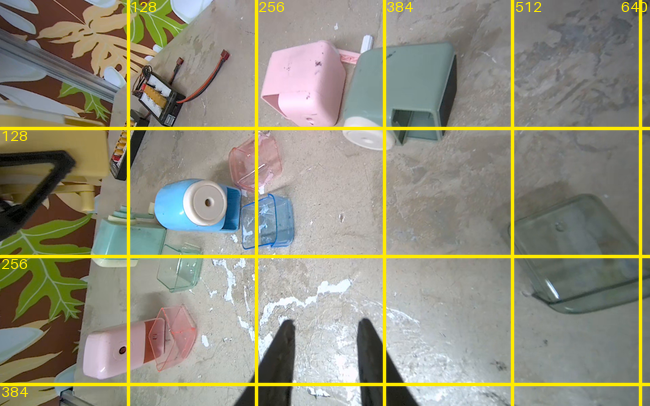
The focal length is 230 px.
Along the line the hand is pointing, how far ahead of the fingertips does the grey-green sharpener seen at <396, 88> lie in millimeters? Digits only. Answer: 127
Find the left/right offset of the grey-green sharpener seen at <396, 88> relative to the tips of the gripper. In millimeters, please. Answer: 54 right
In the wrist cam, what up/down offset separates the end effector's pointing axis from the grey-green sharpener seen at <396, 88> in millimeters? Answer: 83 up
